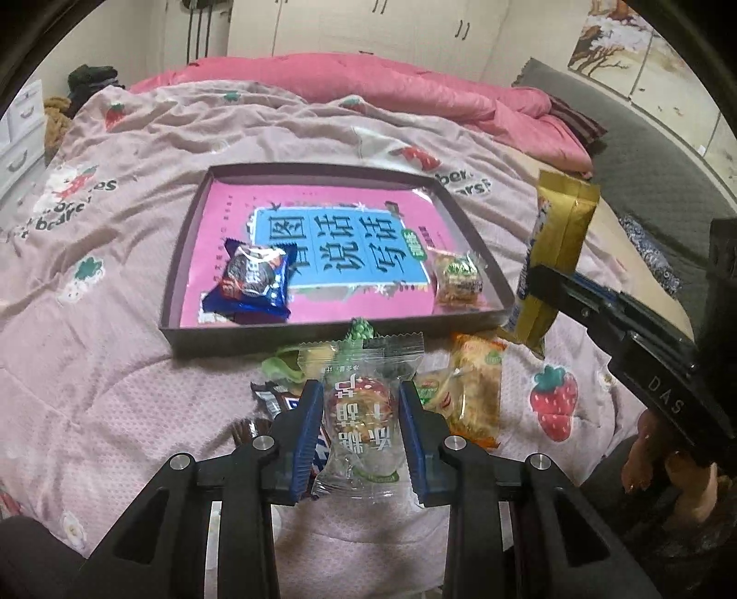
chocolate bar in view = 1
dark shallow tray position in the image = (488,263)
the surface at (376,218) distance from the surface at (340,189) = 68 millimeters
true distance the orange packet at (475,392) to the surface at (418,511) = 95 millimeters
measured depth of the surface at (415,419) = 92 millimeters
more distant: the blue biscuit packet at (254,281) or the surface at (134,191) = The surface at (134,191)
